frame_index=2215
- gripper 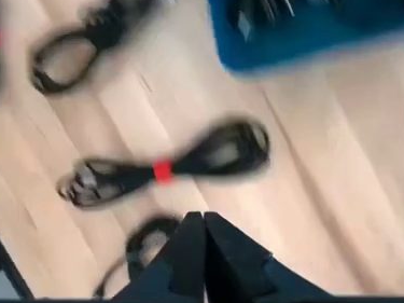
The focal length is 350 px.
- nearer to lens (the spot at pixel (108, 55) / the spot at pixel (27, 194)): The spot at pixel (108, 55)
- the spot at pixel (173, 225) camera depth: 335 millimeters
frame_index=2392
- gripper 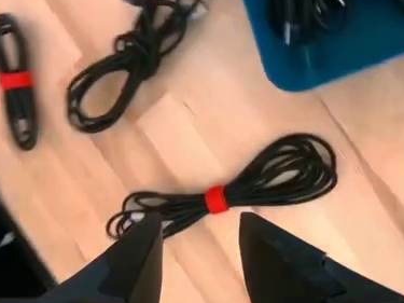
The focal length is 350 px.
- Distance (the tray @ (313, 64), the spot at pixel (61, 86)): 225 millimeters
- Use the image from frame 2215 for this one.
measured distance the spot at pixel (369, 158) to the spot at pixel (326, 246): 85 millimeters
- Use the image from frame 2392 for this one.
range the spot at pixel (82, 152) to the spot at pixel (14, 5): 156 millimeters
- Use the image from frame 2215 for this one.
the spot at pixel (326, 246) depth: 319 millimeters
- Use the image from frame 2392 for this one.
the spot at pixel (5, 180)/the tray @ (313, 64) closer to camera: The tray @ (313, 64)
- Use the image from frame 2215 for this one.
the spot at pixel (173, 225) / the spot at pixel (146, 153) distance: 74 millimeters
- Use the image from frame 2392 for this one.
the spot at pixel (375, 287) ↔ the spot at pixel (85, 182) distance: 314 millimeters
